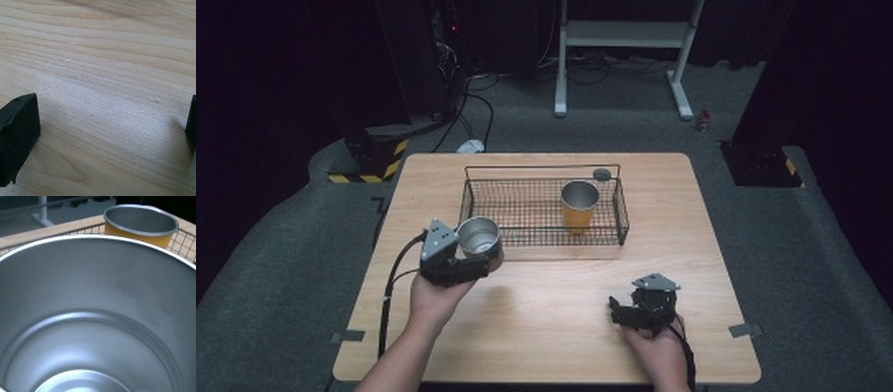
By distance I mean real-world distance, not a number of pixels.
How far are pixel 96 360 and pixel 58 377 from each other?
19 millimetres

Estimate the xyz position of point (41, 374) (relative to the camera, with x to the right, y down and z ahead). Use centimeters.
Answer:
(-2.4, 3.5, 11.0)

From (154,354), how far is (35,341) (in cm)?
4.8

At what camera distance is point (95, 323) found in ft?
0.377

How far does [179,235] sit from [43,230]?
280 mm

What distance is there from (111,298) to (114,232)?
188 mm

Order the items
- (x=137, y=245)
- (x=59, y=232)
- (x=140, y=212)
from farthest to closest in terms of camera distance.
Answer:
(x=59, y=232)
(x=140, y=212)
(x=137, y=245)

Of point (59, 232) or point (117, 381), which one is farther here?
point (59, 232)

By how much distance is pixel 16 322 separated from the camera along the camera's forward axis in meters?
0.094

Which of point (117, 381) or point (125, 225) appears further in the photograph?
point (125, 225)

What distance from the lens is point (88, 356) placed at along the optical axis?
11.8 centimetres

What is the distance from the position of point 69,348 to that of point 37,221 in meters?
2.045

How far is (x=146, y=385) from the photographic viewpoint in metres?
0.107

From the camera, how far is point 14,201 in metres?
2.134

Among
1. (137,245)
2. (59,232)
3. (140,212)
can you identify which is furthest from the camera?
(59,232)

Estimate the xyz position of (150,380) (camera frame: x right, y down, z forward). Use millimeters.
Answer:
(20, 34, 105)

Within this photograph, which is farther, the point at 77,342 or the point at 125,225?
the point at 125,225

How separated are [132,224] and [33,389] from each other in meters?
0.287

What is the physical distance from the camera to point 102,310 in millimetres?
113

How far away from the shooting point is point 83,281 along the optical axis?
0.105 metres

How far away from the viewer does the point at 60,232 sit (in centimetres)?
52.1

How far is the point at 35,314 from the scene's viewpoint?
100mm

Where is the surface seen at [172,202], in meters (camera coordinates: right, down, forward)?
(0.360, -0.448, 1.347)
